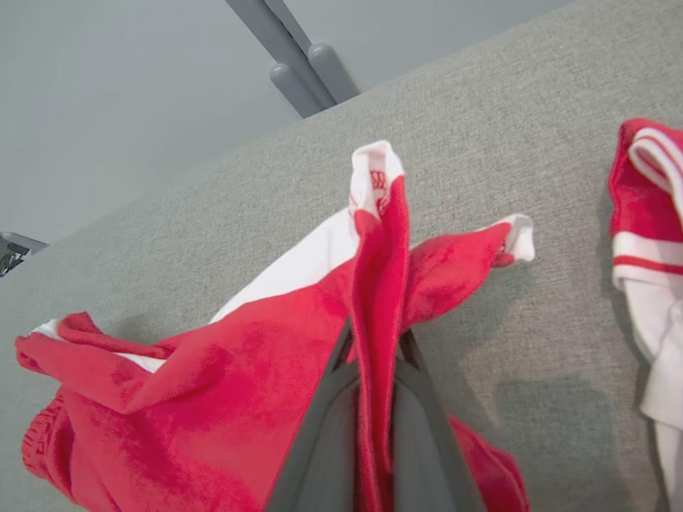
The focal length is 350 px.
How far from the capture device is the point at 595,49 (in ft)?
0.58

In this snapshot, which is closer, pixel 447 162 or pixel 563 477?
pixel 563 477

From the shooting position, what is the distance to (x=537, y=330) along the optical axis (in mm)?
127

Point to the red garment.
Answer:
(198, 385)

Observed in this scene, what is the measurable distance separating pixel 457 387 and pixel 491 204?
3.39 inches

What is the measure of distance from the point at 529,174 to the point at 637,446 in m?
0.12

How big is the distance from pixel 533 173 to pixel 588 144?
26 mm

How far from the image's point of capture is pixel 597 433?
0.10 m

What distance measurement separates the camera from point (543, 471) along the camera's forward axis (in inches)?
4.20

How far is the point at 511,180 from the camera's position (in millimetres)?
165

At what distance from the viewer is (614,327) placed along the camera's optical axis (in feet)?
0.38

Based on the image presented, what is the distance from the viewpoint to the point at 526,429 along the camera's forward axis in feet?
0.38

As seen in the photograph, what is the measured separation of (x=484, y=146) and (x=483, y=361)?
4.41 inches

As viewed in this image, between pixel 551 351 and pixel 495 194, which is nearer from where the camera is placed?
pixel 551 351

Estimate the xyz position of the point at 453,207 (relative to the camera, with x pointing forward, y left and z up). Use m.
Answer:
(0.174, -0.056, 0.024)

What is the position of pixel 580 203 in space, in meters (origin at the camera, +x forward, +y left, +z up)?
(0.141, -0.100, 0.022)

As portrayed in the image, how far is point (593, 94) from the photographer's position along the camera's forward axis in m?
0.16
